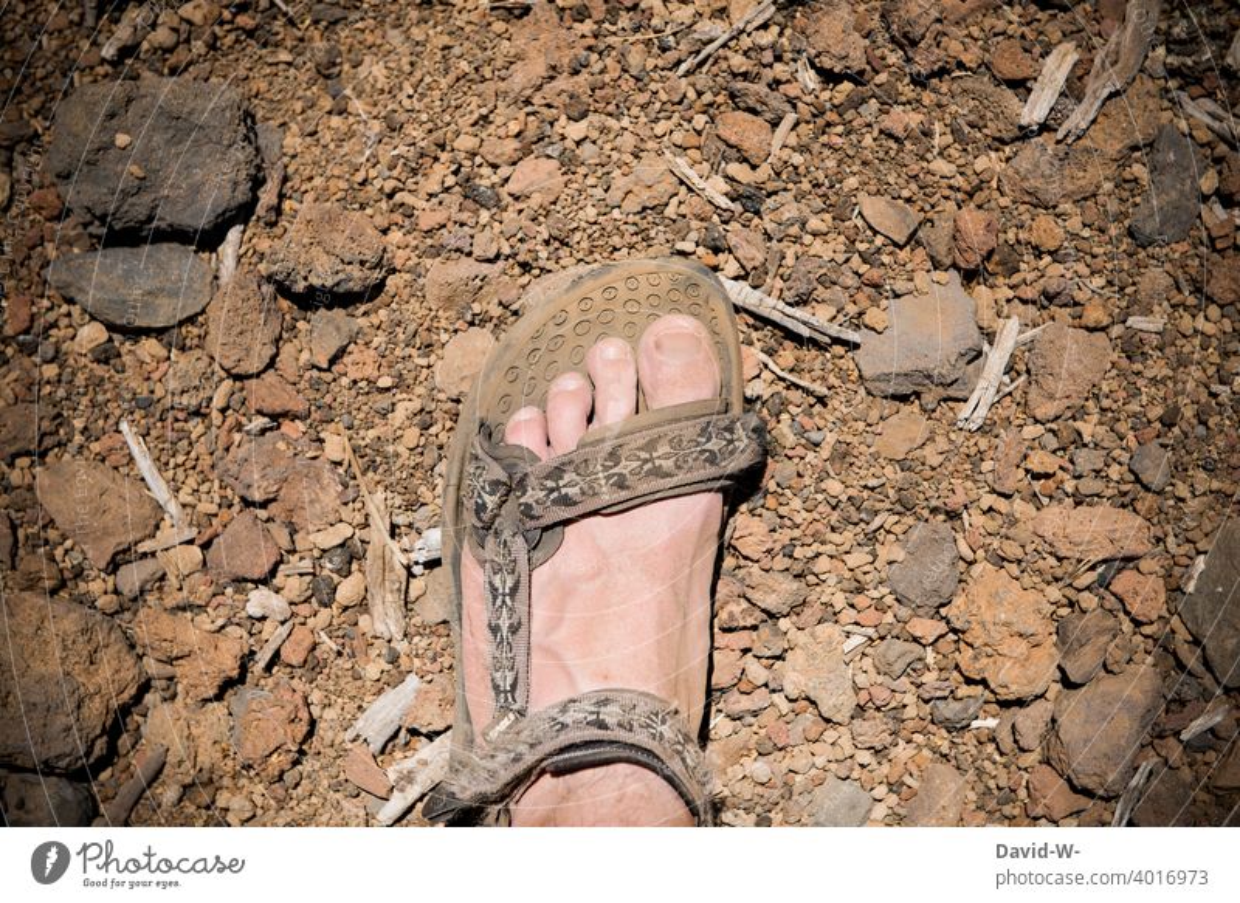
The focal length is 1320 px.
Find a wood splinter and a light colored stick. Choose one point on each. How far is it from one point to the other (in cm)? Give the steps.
Wood splinter: pixel (1048, 85), depth ≈ 52.3 cm
Light colored stick: pixel (385, 578), depth ≈ 53.3 cm
Offset in the image plane ≈ 32.9 cm
Depth offset = 53.3 − 52.3 = 1.0 cm
Straight-line distance = √(offset in the image plane² + depth offset²) = √(32.9² + 1.0²) = 32.9 cm
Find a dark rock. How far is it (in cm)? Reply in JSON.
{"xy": [158, 149], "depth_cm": 51.7}
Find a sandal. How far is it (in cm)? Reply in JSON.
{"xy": [568, 493], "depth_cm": 50.8}
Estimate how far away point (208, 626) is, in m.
0.532
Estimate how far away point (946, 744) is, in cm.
53.0
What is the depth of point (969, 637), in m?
0.526
